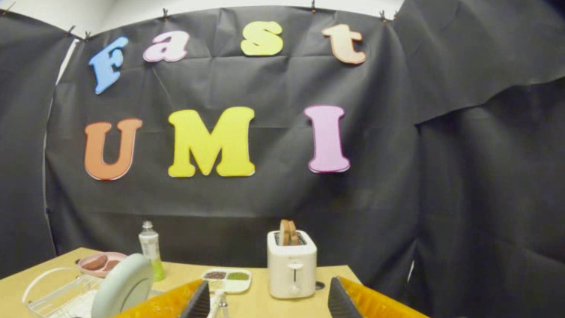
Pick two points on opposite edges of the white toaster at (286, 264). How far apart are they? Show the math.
Actual size ≈ 12.3 cm
Edges: (267, 265), (315, 263)
Apparent size = √((315 − 267)² + (265 − 263)²) = 48 px
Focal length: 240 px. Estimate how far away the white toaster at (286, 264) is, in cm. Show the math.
Distance = focal length × actual size ÷ apparent size = 240 × 12.3 ÷ 48 = 61.5 cm
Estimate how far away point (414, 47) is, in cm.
78.7
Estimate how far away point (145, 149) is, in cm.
89.9
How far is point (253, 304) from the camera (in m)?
0.56
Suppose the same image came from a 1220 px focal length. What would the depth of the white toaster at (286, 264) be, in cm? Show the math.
Distance = focal length × actual size ÷ apparent size = 1220 × 12.3 ÷ 48 = 312.6 cm
